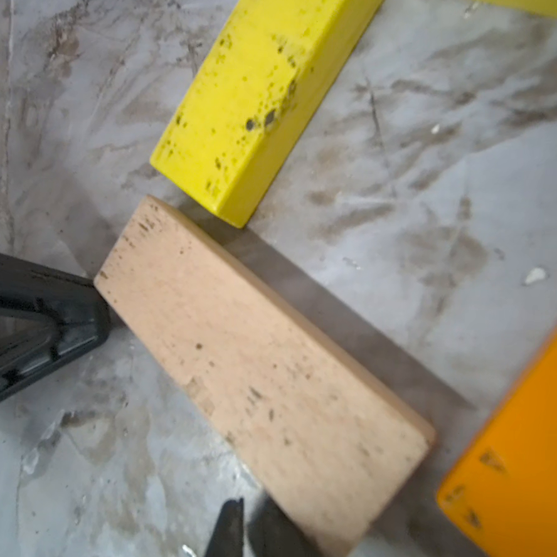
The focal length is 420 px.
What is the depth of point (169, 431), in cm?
11.5
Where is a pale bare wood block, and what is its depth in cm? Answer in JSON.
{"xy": [328, 440], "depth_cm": 8.1}
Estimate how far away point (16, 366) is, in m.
0.118
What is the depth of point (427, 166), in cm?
9.5
